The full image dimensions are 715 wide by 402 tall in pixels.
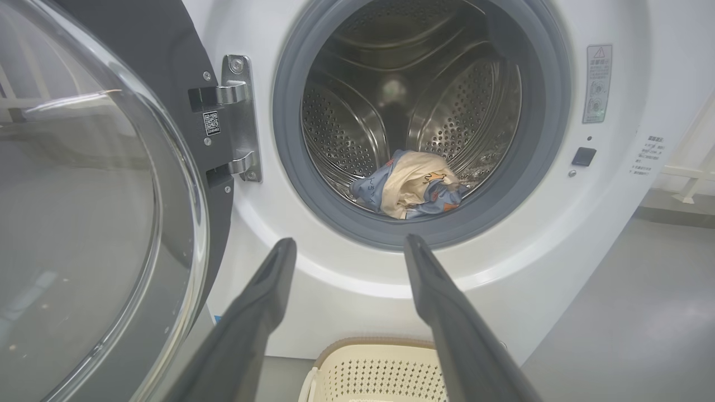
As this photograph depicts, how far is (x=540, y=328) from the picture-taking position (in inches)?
18.29

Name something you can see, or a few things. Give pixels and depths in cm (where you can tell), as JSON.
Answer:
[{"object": "steel drum", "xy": [358, 112], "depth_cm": 65.3}, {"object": "door glass", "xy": [84, 212]}]

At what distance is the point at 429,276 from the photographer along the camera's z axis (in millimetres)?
83

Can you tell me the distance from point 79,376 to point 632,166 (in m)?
0.570

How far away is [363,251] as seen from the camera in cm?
40.7

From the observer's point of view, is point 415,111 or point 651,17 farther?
point 415,111

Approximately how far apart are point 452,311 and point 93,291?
0.239 meters

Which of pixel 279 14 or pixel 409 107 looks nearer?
pixel 279 14

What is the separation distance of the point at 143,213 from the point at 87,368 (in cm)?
12.5

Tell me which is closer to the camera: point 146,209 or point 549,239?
point 146,209

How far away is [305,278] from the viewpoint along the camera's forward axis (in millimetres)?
411

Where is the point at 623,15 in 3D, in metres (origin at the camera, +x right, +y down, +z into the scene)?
(0.253, -0.192, 0.241)

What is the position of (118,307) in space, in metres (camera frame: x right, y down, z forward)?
(-0.191, 0.073, 0.207)

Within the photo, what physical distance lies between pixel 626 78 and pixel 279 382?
0.682 metres

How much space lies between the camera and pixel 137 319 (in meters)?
0.218

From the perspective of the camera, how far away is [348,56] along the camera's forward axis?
1.936 ft

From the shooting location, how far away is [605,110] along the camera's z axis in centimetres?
29.2

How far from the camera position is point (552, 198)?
0.351 meters
